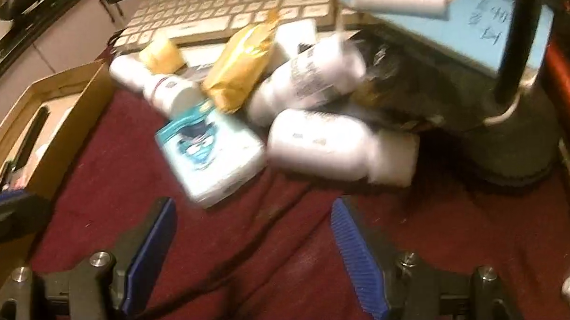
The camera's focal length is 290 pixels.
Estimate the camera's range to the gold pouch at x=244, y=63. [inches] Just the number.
7.3
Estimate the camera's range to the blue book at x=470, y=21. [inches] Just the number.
6.3
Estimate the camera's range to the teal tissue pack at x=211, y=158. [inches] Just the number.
7.2
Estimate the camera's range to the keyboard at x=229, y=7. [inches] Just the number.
11.6
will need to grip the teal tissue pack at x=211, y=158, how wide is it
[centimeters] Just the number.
5.8
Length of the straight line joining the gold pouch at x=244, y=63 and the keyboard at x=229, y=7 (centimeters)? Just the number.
14.3
